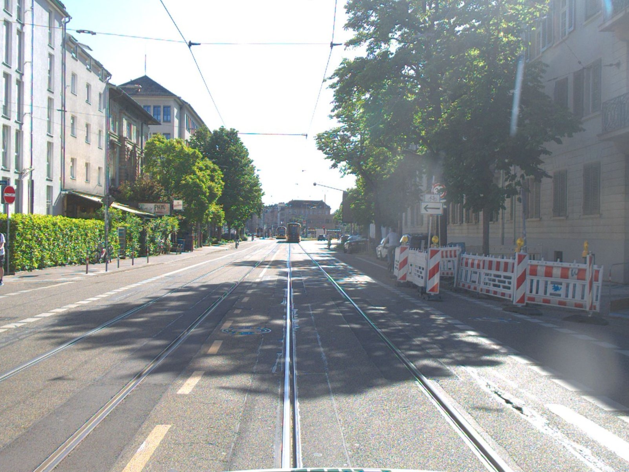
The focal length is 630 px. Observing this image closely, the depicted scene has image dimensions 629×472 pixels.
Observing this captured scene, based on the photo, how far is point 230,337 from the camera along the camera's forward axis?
9255 millimetres

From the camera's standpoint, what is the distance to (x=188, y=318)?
11.4 metres

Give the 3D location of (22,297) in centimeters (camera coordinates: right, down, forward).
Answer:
(-683, 137, 1478)

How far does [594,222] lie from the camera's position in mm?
21959

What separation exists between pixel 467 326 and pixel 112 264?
22147mm

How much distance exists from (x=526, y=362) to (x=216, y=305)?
7.49 meters

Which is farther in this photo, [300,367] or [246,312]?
[246,312]

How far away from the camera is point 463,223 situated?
128ft

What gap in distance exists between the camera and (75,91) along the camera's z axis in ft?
149

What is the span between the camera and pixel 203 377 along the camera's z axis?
6853 mm

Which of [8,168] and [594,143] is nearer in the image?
[594,143]

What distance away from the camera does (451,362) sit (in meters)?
7.76

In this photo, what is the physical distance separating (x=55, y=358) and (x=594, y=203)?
63.4 ft

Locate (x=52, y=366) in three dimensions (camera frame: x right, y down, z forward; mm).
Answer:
(-3003, 1428, 7251)

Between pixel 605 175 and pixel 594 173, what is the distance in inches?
28.7

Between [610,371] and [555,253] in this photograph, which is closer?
[610,371]

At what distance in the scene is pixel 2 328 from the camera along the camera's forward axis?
1014cm

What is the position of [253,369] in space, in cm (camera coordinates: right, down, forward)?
(-69, 144, 714)

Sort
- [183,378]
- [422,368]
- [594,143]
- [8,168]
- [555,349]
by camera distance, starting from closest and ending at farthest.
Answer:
[183,378]
[422,368]
[555,349]
[594,143]
[8,168]

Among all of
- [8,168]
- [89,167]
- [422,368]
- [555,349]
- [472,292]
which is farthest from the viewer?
[89,167]

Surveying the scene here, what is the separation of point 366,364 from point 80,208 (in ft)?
140

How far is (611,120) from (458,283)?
7.36m

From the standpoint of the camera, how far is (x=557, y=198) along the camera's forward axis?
24.9m
